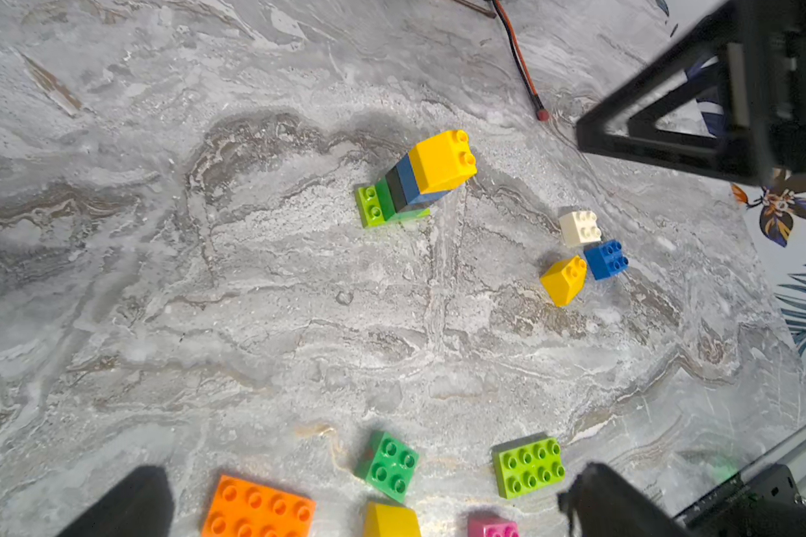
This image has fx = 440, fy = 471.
Operator: If you were moving the lime-green brick at pixel (529, 468) instead, would you move it left or right, as the camera sees it, to put it dead centre?
[A] left
[B] right
Robot: [A] left
Operator: Nudging the lego at pixel (256, 517) sideways with fingers on its right side in the camera's view: toward the gripper or away from the gripper?
[A] toward the gripper
[B] away from the gripper
Robot: [B] away from the gripper
Operator: Because of the lego at pixel (256, 517), which side of the frame is the safe lane, left or right?
[A] left
[B] right
Robot: [B] right
Operator: Seen through the back of a slide of this image, which side holds the lime-green brick at pixel (529, 468), left or right?
[A] right
[B] left
Robot: [B] left
